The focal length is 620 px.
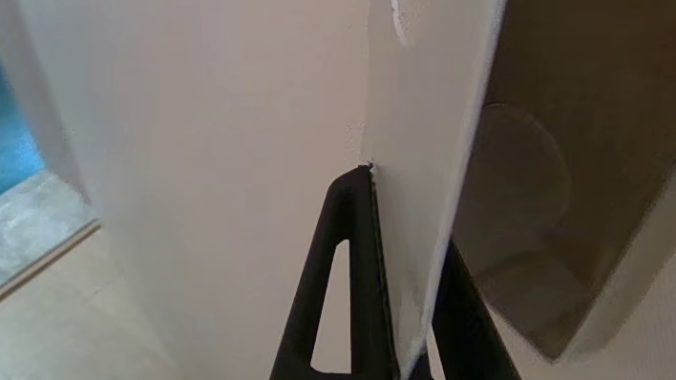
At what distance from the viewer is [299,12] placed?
0.253 meters

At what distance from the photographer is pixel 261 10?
0.281 metres

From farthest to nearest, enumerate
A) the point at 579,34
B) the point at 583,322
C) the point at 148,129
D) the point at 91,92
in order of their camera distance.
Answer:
1. the point at 91,92
2. the point at 148,129
3. the point at 583,322
4. the point at 579,34

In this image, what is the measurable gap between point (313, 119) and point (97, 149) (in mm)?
669

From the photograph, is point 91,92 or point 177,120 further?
point 91,92

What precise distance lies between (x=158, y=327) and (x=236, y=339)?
1.820 feet

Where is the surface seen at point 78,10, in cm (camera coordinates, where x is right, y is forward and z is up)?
(-25.3, 59.9, 17.5)

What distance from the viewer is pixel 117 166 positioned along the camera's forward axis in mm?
785

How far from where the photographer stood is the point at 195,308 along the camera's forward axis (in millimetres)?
728

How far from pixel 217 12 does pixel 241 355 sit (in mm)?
406

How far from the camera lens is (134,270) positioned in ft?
3.582

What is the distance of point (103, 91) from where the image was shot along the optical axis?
25.68 inches

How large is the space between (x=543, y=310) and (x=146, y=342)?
1060 mm

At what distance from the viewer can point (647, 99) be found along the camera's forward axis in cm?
12.7

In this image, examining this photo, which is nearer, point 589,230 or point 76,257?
point 589,230

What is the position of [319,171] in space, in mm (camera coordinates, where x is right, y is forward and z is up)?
(-10, 296, 9)

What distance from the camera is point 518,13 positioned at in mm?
141

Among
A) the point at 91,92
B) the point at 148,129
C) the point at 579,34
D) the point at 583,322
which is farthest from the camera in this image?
the point at 91,92

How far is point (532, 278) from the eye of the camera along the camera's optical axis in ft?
0.566

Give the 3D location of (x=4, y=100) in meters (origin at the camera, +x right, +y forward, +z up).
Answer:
(-0.888, 1.611, 0.237)

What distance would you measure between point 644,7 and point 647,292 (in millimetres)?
72

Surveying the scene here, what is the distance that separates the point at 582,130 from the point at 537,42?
0.022 meters

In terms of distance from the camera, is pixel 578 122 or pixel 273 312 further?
pixel 273 312
